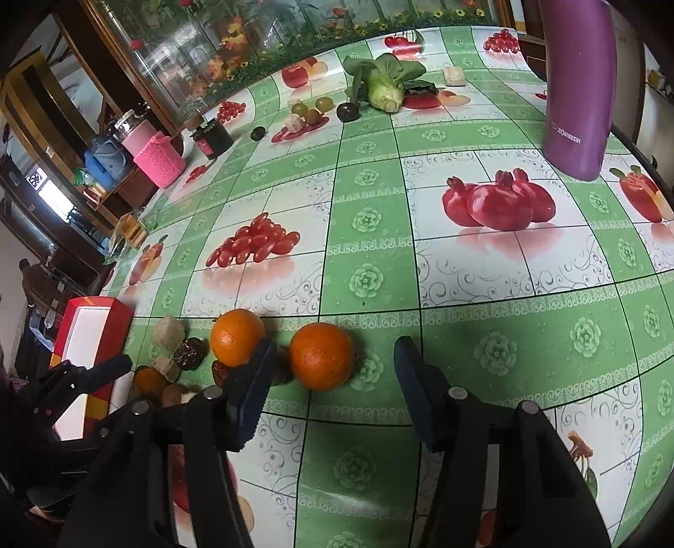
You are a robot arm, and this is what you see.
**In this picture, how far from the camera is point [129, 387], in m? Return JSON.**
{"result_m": 0.177}

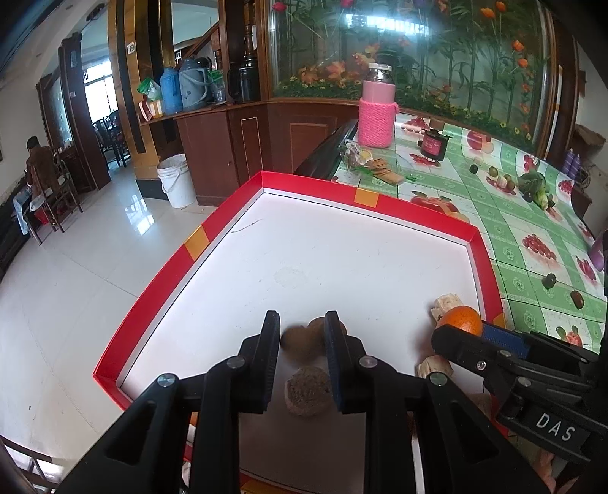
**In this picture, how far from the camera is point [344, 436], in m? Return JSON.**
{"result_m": 0.104}

